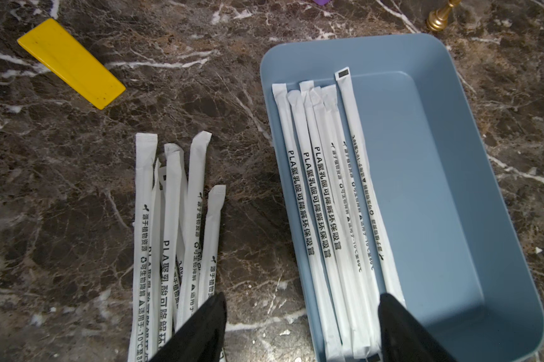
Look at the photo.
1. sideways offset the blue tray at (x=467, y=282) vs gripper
It's 165 mm to the right.
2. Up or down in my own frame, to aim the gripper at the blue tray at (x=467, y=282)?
You'd move down.
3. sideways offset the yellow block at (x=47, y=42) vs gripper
It's 188 mm to the left.
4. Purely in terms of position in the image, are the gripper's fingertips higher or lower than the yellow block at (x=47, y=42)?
The gripper's fingertips are lower in the image.
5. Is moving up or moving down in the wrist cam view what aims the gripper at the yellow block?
In the picture, up.
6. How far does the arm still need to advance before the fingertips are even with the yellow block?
That'd be 125 mm.
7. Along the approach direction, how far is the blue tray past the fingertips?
I'd say 80 mm.
